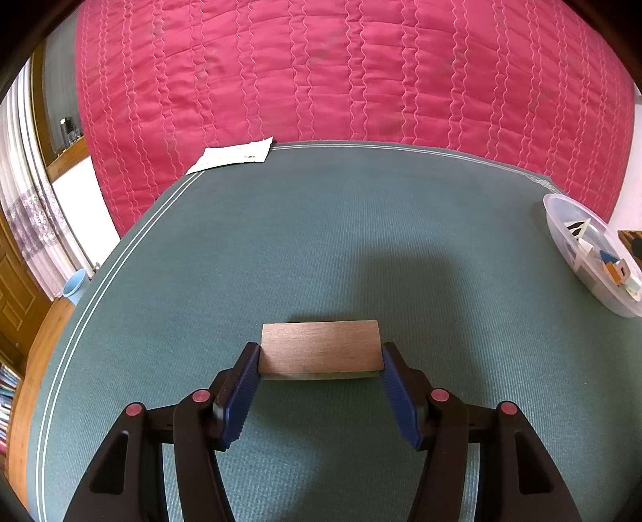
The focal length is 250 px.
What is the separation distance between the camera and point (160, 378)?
12.5cm

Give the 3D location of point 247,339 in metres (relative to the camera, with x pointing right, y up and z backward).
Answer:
(-0.046, -0.036, -0.146)

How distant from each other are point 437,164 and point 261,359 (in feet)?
1.23

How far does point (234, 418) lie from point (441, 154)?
1.563ft

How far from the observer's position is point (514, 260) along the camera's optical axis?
18.2 cm

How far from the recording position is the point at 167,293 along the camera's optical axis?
175 millimetres

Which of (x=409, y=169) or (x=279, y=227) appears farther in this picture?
(x=409, y=169)

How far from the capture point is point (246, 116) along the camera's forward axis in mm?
383

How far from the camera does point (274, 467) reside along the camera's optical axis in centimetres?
9.3

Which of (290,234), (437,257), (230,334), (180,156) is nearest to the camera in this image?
(230,334)

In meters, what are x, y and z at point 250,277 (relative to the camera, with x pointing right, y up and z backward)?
(-0.054, 0.003, -0.182)

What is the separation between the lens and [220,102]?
1.178 feet

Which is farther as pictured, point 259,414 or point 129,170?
point 129,170

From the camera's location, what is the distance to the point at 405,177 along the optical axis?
0.29 metres

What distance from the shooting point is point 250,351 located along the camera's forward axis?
106 millimetres

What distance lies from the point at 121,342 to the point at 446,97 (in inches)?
23.24

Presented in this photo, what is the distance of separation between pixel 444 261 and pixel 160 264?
10.04 inches

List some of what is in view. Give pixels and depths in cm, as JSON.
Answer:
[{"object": "green mat", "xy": [280, 249], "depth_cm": 20.2}, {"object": "pink quilted bed cover", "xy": [321, 72], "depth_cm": 32.4}, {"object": "white paper", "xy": [235, 157], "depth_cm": 36.4}, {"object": "brown wooden block", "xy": [319, 347], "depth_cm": 11.5}]
